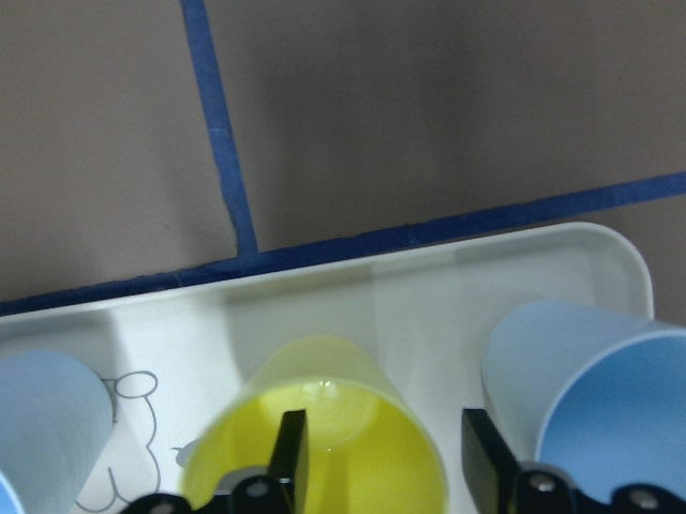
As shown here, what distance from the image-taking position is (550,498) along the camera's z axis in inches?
4.13

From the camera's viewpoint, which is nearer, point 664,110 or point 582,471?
point 582,471

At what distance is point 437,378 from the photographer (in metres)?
0.220

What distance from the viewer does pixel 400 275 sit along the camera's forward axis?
8.36 inches

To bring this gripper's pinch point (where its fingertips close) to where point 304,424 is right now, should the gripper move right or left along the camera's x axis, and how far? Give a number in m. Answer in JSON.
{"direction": "left", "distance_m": 0.025}

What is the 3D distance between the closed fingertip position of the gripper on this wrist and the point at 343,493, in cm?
4.3

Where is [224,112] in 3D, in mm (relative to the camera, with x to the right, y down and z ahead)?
(-50, -60, 203)

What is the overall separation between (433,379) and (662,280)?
0.113 meters

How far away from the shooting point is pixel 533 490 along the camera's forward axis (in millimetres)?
108

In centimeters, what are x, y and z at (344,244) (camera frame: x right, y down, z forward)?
(-0.1, -0.6, 21.4)

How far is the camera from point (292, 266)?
214mm

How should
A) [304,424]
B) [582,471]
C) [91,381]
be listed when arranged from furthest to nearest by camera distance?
[91,381] → [582,471] → [304,424]

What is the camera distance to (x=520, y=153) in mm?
211

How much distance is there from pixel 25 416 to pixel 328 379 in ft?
0.324

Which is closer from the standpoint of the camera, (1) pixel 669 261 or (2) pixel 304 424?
(2) pixel 304 424

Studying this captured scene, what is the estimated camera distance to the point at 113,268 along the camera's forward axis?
21.0cm

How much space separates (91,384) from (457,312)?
0.156m

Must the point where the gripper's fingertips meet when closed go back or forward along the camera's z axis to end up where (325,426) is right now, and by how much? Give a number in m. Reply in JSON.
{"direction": "forward", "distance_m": 0.046}

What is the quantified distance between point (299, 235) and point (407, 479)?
10.4 cm

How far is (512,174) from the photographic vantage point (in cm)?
21.3

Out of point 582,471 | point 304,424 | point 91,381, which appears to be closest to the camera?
point 304,424

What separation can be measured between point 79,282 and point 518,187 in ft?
0.627

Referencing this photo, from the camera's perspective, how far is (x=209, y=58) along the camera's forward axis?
200 mm

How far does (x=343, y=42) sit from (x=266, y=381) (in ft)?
0.447

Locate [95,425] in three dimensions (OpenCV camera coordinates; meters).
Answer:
(-0.099, 0.066, 0.196)

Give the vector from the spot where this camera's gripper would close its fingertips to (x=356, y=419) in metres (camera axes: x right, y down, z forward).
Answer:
(-0.008, 0.009, 0.046)

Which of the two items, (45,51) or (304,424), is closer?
(304,424)
